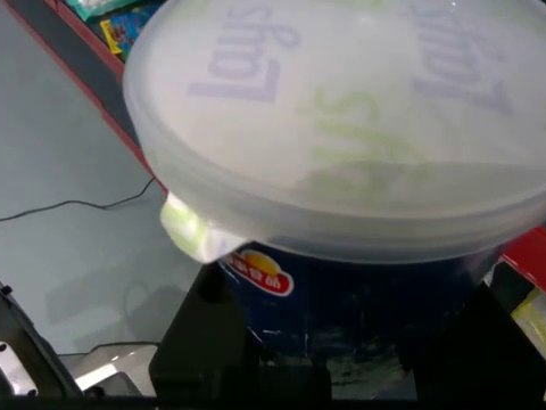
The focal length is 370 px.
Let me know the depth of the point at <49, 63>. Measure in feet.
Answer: 5.5 feet
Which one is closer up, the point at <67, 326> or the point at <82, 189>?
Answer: the point at <67, 326>
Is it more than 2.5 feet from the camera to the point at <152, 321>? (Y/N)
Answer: Y
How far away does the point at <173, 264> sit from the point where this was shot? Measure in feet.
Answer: 4.1 feet
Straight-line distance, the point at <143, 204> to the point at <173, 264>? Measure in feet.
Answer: 0.9 feet
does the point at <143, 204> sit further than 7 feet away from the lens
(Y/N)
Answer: N
